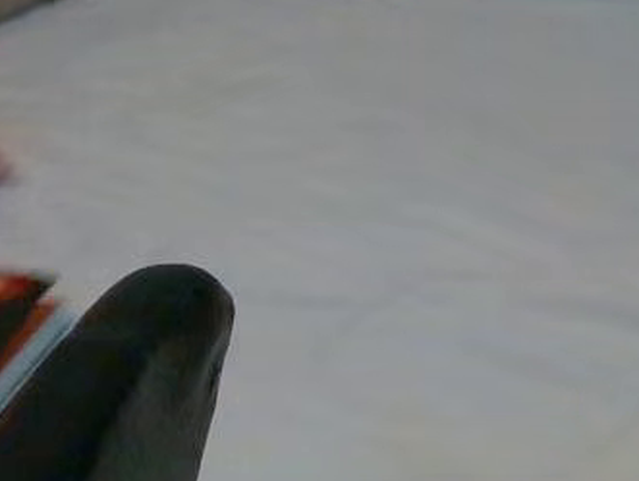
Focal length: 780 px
depth at pixel (404, 389) - 34 centimeters
pixel (435, 169) ↔ pixel (91, 232) distance - 22 centimeters
pixel (114, 138) or pixel (464, 190) nearer camera - Pixel (464, 190)
pixel (373, 433) z distance from camera - 32 centimeters
pixel (435, 169) observed depth - 54 centimeters
camera range to pixel (277, 443) - 32 centimeters
camera range to pixel (91, 232) - 47 centimeters
3D distance between pixel (114, 138) and pixel (464, 190) - 25 centimeters
